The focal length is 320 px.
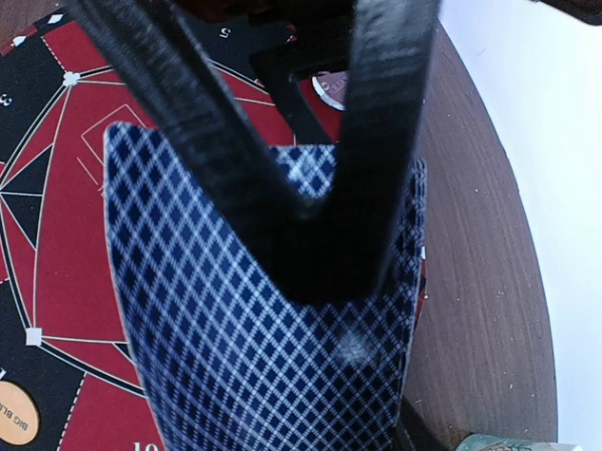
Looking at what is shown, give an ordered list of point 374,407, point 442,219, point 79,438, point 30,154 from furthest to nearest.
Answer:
point 442,219 → point 30,154 → point 79,438 → point 374,407

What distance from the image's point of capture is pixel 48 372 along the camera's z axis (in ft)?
0.52

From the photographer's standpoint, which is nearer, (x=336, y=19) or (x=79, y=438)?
(x=336, y=19)

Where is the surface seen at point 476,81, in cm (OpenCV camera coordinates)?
(30.7, -25.3, 47.0)

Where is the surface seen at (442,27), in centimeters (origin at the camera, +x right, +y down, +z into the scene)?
(26.5, -37.3, 48.7)

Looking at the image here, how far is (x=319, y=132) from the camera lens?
0.12m

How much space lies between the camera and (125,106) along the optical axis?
0.22m

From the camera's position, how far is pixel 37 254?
0.572 ft

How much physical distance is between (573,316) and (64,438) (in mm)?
656

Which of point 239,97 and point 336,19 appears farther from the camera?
point 239,97

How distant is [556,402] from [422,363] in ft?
1.34

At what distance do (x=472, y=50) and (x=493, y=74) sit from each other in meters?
0.06

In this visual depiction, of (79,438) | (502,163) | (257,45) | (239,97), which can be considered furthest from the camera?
(502,163)

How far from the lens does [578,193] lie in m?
0.36

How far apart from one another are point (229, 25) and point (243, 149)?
1.040 feet

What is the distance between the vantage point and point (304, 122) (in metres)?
0.12

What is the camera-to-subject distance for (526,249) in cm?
41.9

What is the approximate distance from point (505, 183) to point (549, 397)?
0.38 m

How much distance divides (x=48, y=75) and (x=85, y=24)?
0.27 metres

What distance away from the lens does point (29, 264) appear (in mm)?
170

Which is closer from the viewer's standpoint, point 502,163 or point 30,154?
point 30,154

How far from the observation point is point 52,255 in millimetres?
179

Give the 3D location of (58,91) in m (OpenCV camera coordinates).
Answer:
(-0.201, -0.110, 0.200)
